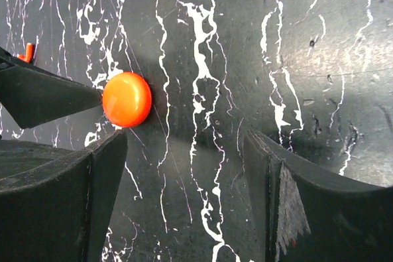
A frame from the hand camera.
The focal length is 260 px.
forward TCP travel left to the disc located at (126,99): 0.06 m.
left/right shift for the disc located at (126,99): 0.05 m left.
